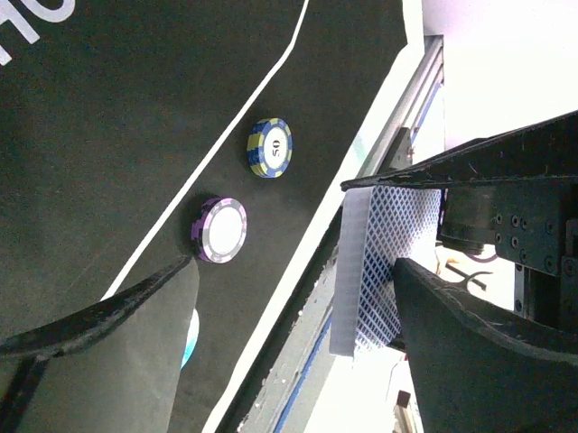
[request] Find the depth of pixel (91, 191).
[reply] Roughly 170 mm from the viewpoint.
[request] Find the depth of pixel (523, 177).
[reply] Roughly 129 mm from the viewpoint.
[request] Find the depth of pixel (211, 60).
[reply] Roughly 216 mm from the viewpoint.
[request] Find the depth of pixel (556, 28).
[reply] Roughly 522 mm from the viewpoint.
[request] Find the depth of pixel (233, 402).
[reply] Roughly 298 mm from the viewpoint.
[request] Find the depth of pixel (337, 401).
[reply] Roughly 467 mm from the viewpoint.
